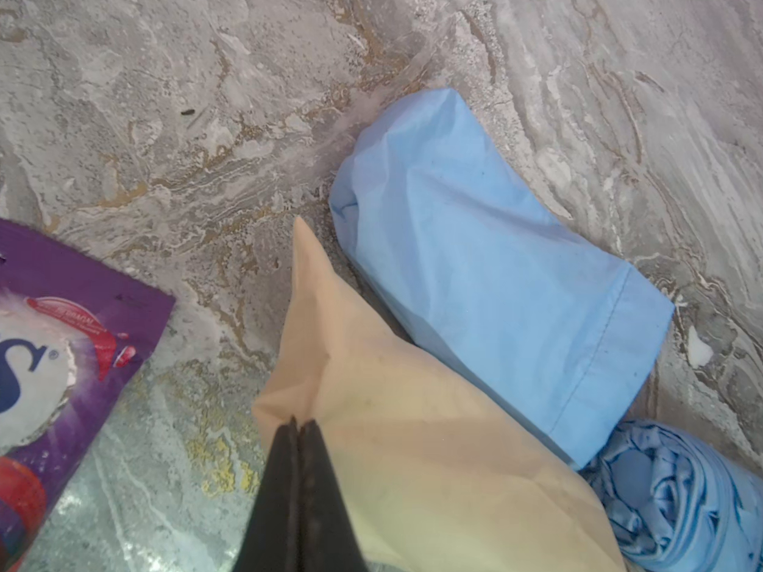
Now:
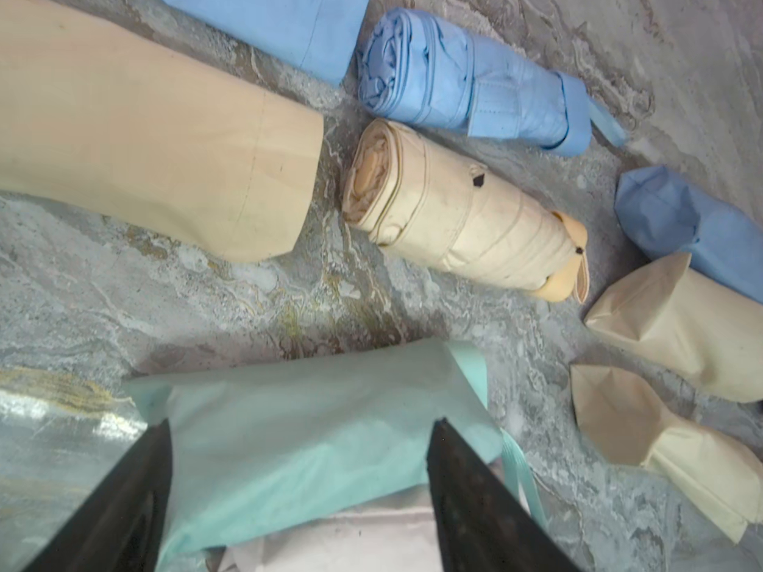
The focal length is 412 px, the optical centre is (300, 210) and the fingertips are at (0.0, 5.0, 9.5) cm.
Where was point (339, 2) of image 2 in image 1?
[599, 390]
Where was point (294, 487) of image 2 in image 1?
out of view
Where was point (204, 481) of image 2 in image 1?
out of view
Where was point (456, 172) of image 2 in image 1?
out of view
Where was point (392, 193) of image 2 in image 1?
out of view
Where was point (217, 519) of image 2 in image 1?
out of view
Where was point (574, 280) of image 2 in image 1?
out of view
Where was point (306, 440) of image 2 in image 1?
out of view
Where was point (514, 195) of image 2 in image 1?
out of view
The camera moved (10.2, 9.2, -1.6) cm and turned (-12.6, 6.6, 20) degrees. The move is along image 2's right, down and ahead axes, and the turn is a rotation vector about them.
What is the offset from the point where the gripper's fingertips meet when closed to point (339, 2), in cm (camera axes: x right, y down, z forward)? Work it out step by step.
Match in image 1: (599, 390)
Lens distortion: small
Without the rotation = (599, 390) rotated by (12.6, -6.6, -20) degrees = (545, 192)
Shift in x = 545 - 339 = 206 px
Pixels from centre = 545 - 300 = 245 px
Depth = (focal length · move right - pixels from centre · move ahead) / shift = (412 · 10.2 - 245 · (-1.6)) / 206 = (4202.4 - (-392)) / 206 = 4594.4 / 206 = 22.3 cm
Right of the camera ≈ 2.1 cm
Down from the camera ≈ -10.6 cm
Offset = (right, down, depth) - fingertips = (2.1, -10.6, 22.3) - (0.0, 5.0, 9.5) = (2.1, -15.6, 12.8) cm
Between the fingers? no
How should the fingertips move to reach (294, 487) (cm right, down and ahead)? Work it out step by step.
Match in image 1: out of view, so can't triangulate
Depth ≈ 17.1 cm
Right of the camera ≈ -0.2 cm
Down from the camera ≈ 10.8 cm
Offset = (right, down, depth) - fingertips = (-0.2, 10.8, 17.1) - (0.0, 5.0, 9.5) = (-0.2, 5.8, 7.6) cm
Between the fingers? no
